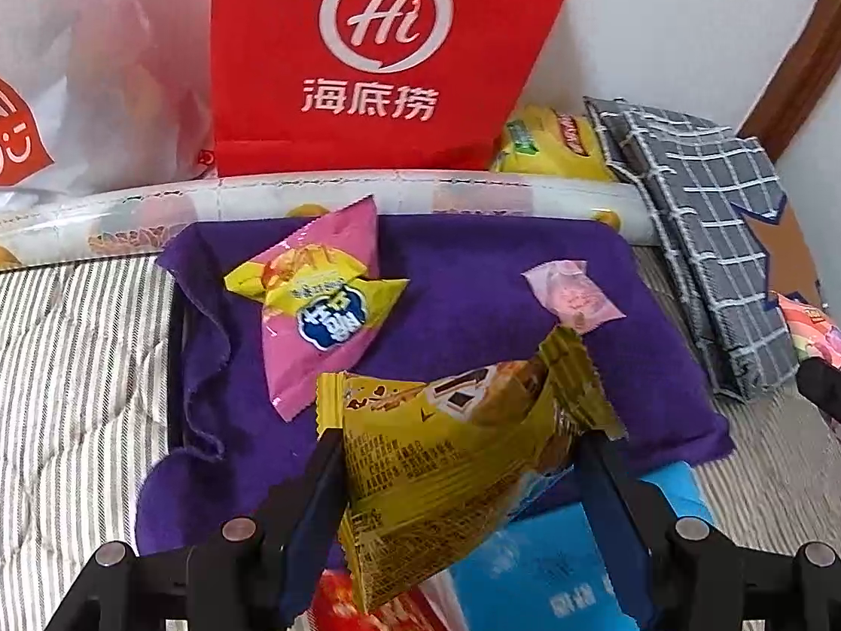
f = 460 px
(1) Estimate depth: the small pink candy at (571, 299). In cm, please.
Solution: about 32.8 cm
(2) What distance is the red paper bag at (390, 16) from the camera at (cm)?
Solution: about 24.5 cm
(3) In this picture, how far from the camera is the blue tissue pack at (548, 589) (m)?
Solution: about 0.172 m
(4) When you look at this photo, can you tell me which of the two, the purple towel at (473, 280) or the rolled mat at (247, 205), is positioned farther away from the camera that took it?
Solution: the purple towel
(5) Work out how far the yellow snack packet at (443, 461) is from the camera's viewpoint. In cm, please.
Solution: about 9.4 cm
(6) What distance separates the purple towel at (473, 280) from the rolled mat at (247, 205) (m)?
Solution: about 0.167 m
